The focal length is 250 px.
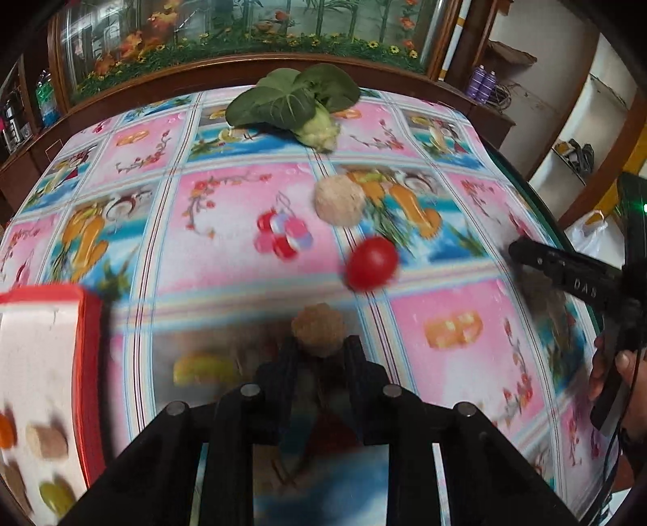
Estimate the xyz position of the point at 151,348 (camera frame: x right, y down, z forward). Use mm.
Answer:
(-94, 39, 113)

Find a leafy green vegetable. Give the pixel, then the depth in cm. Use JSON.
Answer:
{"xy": [295, 105], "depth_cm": 19.3}

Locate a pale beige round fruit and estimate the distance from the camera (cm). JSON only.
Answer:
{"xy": [339, 200], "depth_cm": 15.5}

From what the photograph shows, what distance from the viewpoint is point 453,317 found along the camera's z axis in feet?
0.489

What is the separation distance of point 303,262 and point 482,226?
18.7 cm

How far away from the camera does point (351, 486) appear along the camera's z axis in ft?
0.300

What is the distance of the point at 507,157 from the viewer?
42.44 inches

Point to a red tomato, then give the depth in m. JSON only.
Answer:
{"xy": [372, 263], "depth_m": 0.131}

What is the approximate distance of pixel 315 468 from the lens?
96mm

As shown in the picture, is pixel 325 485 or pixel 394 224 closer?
pixel 325 485

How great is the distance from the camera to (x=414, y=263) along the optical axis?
0.168m

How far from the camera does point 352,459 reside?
100 mm

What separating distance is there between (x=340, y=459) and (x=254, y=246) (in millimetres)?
135

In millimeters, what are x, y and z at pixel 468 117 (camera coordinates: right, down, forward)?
(756, -819, 900)

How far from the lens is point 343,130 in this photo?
0.263 m

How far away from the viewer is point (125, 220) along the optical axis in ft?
0.511

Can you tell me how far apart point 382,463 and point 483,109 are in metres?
1.446

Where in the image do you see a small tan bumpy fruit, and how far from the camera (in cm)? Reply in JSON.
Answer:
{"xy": [318, 330], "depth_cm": 11.5}

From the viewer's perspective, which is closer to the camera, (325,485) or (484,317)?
(325,485)

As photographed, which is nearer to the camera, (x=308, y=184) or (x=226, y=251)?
(x=226, y=251)

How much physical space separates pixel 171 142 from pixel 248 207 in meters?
0.166

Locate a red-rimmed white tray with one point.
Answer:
(87,324)
